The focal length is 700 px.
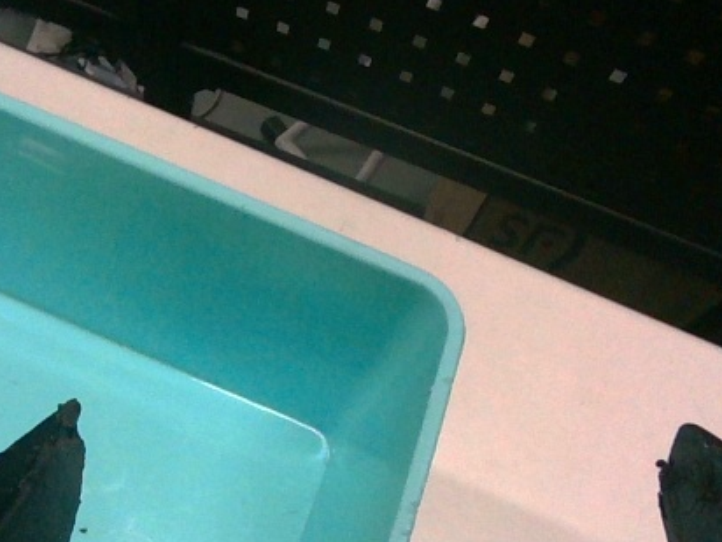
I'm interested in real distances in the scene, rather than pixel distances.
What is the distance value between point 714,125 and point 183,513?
0.51 metres

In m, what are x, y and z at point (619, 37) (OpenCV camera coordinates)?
(0.186, -0.169, 0.524)

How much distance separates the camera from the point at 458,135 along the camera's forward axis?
0.63 metres

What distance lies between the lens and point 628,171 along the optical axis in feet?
2.01

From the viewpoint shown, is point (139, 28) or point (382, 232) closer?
point (382, 232)

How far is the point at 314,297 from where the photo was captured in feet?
0.62

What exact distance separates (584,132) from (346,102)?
0.21 metres

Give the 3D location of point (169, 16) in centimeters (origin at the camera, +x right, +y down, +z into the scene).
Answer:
(-17.2, -22.8, 61.9)

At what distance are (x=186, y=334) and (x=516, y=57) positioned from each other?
0.42 m

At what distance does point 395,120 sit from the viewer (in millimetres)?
641

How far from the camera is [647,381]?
30.4 centimetres

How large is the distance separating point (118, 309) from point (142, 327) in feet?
0.03

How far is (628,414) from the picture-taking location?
29.4 cm

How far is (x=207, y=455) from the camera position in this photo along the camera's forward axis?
23.8cm

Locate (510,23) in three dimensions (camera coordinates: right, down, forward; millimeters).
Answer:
(111, -186, 538)

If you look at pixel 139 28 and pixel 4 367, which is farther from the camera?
pixel 139 28

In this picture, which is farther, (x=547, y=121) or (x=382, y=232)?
(x=547, y=121)

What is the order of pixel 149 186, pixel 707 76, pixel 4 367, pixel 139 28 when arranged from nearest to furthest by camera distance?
pixel 149 186 < pixel 4 367 < pixel 707 76 < pixel 139 28

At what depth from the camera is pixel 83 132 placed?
17.2cm

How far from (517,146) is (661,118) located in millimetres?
115

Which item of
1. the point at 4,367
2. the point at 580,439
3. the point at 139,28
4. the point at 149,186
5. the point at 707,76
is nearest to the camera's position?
the point at 149,186

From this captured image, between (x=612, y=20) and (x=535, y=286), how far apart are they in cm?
29.3

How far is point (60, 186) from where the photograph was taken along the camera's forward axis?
0.19 meters
